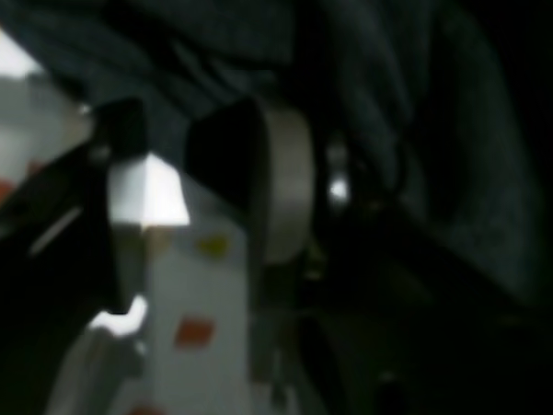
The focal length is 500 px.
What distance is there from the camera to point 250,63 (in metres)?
0.109

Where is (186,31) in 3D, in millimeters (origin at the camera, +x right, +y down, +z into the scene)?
(-20, -38, 105)

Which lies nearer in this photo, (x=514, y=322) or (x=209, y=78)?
(x=514, y=322)

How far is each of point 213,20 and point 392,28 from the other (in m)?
0.041

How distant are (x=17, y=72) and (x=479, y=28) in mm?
108

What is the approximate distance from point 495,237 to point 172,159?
0.072 m

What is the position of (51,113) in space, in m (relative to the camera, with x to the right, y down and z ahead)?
(-0.049, -0.021, 0.103)

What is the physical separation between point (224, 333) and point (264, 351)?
10mm

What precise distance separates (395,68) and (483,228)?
4.0cm

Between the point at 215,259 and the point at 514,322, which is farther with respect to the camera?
the point at 215,259

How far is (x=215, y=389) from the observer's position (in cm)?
11.4

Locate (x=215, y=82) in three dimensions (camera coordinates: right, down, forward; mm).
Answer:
(-14, -28, 108)

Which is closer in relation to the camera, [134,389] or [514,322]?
[514,322]

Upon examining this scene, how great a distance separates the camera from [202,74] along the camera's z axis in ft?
0.352

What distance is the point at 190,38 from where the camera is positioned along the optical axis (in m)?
0.105

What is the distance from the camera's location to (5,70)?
0.334 feet

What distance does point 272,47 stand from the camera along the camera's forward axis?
109mm

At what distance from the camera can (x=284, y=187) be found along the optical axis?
3.40 inches

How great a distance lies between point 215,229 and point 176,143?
21mm

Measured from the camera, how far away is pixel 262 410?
0.383 ft

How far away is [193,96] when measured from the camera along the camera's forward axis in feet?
0.352
